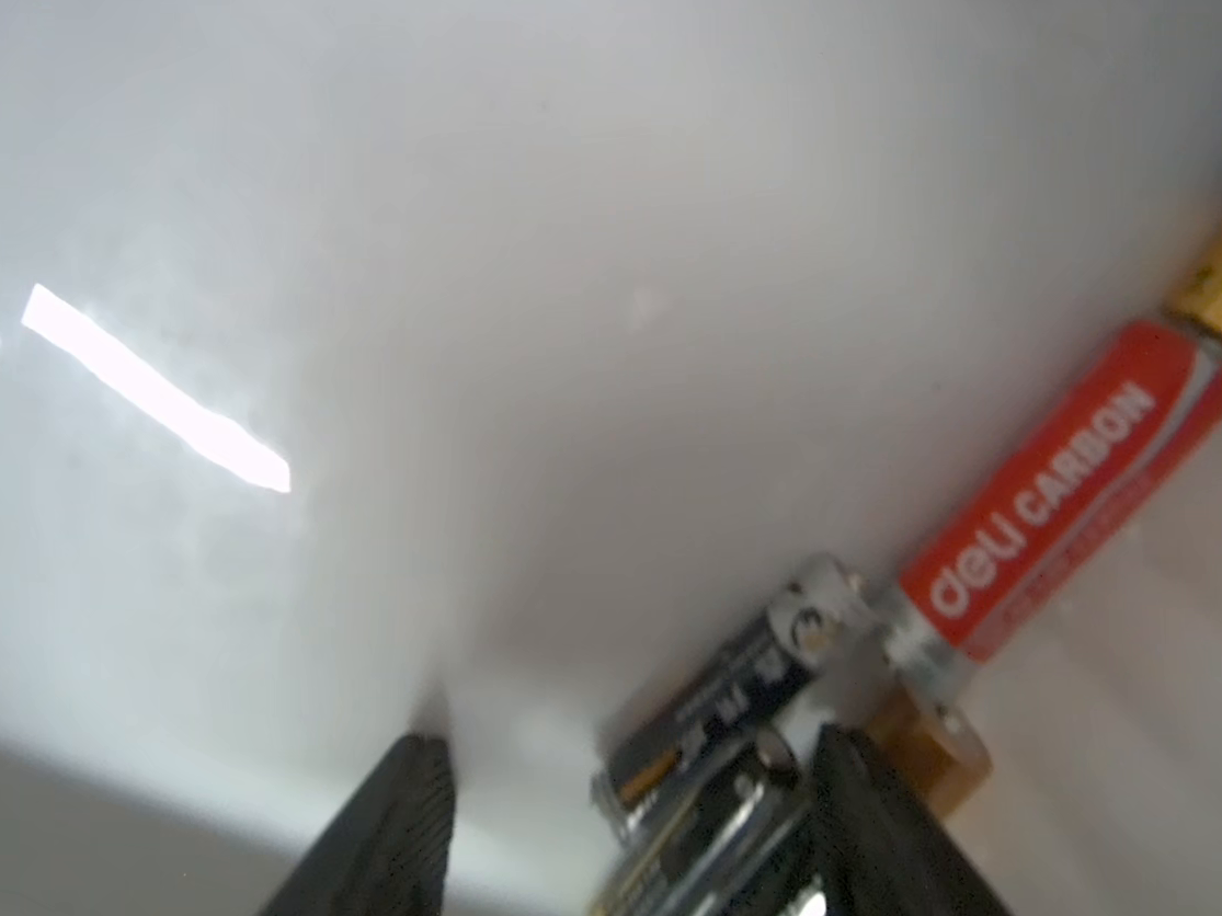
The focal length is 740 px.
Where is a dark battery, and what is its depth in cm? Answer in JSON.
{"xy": [815, 621], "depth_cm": 9.1}
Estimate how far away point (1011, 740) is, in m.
0.114
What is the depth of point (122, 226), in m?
0.066
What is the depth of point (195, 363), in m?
0.072
